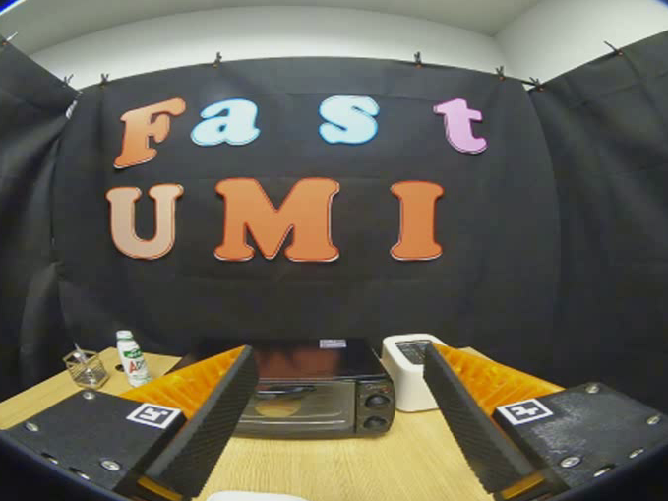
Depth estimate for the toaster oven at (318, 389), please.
511 mm.

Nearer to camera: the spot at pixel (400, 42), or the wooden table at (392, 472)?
Looks like the wooden table at (392, 472).

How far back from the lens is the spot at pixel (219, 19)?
Its depth is about 1239 mm.

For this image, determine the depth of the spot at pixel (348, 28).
The depth is 1328 mm.

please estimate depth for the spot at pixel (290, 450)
About 463 mm.

